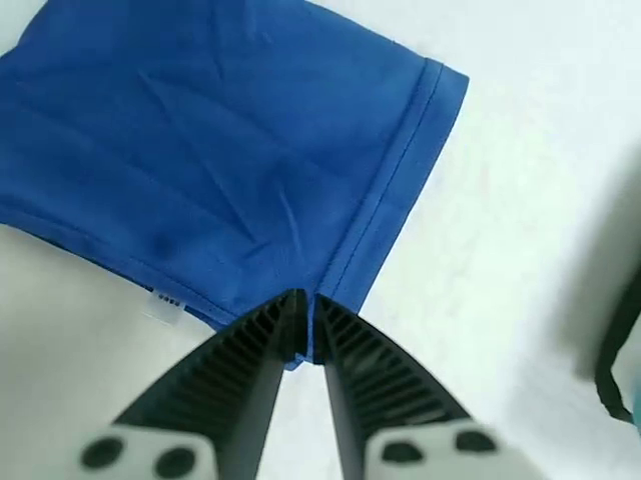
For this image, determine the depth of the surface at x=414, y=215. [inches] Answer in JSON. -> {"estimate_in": 8.2}
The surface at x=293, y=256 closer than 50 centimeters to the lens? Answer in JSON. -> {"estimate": true}
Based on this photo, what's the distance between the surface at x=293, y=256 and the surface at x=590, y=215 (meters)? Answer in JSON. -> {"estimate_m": 0.143}
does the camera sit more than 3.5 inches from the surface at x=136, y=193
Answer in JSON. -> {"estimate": true}
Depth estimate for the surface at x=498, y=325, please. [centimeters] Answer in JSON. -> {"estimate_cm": 21.1}
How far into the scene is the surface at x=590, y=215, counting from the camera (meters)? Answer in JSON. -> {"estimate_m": 0.216}
